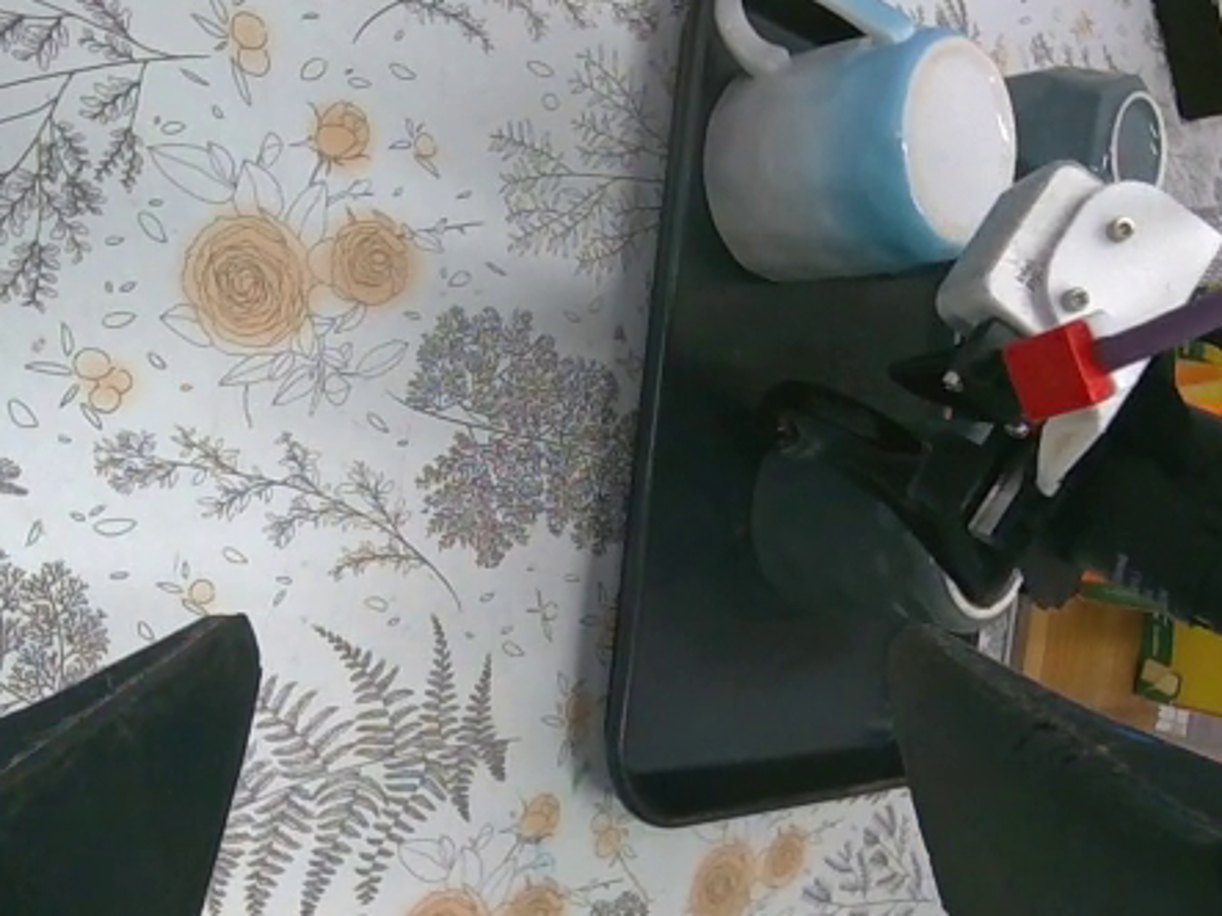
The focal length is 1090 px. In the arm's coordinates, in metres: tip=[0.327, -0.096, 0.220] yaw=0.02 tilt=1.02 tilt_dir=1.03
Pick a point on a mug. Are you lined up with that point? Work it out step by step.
Mug: pixel (862, 155)
Spot straight below the gripper: (110, 536)
Error right in the picture ≈ 0.224 m
Error up in the picture ≈ 0.126 m
Picture right, in the arm's axes = (cos(yaw), sin(yaw)) = (cos(0.02), sin(0.02)) = (1.000, 0.020)
Picture up, in the arm's axes = (-sin(yaw), cos(yaw)) = (-0.020, 1.000)
Move = error right × picture right + error up × picture up = 0.224 × (1.000, 0.020) + 0.126 × (-0.020, 1.000) = (0.221, 0.130) m
Target = tip + move = (0.327, -0.096) + (0.221, 0.130) = (0.548, 0.034) m
Distance to move = √(0.221² + 0.130²) = 0.256 m
Lined up (within 0.02 m)? 0.256 ≥ 0.02, so no
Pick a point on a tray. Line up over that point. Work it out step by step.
Tray: pixel (751, 696)
Spot straight below the gripper: (110, 536)
Error right in the picture ≈ 0.267 m
Error up in the picture ≈ -0.085 m
Picture right, in the arm's axes = (cos(yaw), sin(yaw)) = (cos(0.02), sin(0.02)) = (1.000, 0.020)
Picture up, in the arm's axes = (-sin(yaw), cos(yaw)) = (-0.020, 1.000)
Move = error right × picture right + error up × picture up = 0.267 × (1.000, 0.020) + (-0.085) × (-0.020, 1.000) = (0.269, -0.080) m
Target = tip + move = (0.327, -0.096) + (0.269, -0.080) = (0.596, -0.176) m
Distance to move = √(0.269² + (-0.080)²) = 0.281 m
Lined up already (within 0.02 m)? 0.281 ≥ 0.02, so no
